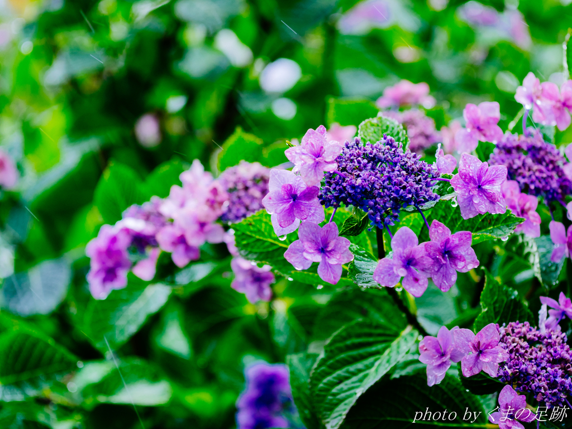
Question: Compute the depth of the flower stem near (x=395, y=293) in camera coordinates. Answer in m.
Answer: 0.369 m, roughly.

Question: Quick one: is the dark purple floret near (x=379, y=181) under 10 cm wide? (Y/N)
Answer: Y.

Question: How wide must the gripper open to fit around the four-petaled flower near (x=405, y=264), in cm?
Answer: 3.1 cm, roughly.

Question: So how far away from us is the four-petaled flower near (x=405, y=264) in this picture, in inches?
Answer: I'd say 12.9 in.

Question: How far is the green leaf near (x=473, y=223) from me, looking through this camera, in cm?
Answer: Close to 35.9 cm.

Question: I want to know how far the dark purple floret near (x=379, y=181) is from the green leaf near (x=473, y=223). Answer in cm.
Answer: The distance is about 6.9 cm.

